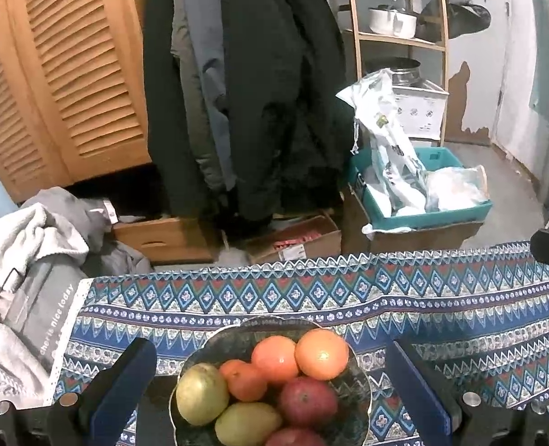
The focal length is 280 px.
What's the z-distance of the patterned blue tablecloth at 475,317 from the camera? 35.0 centimetres
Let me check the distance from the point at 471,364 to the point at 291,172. 57.5 centimetres
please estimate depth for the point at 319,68 52.2 centimetres
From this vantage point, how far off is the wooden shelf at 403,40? 60.8 centimetres
